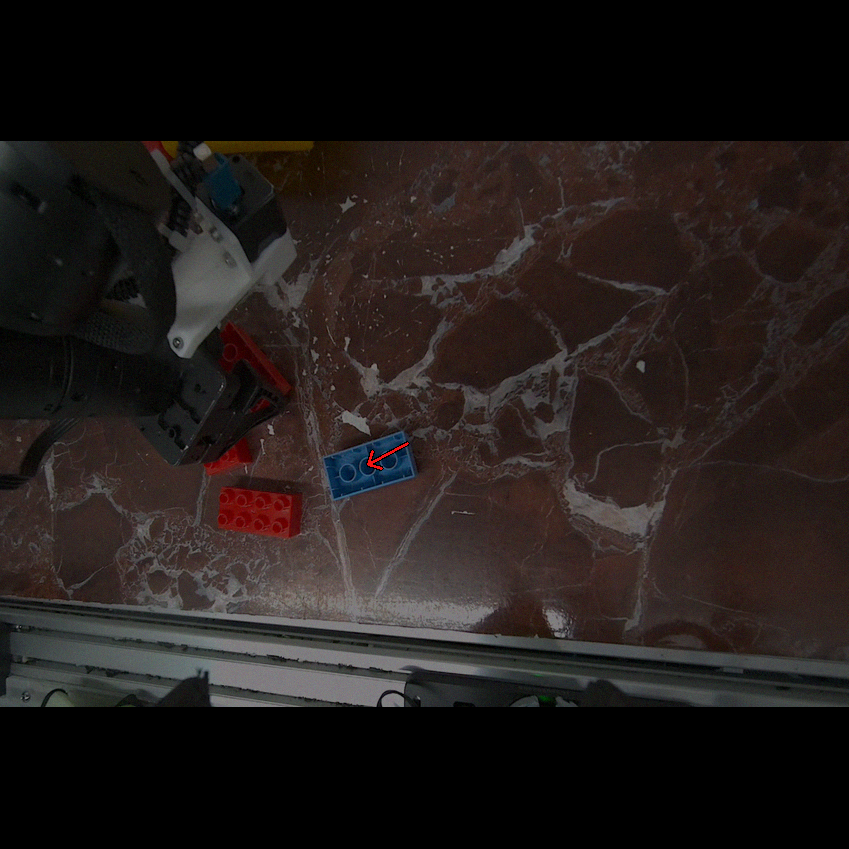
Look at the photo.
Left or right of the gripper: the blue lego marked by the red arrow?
left

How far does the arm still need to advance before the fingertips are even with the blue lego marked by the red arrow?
195 mm

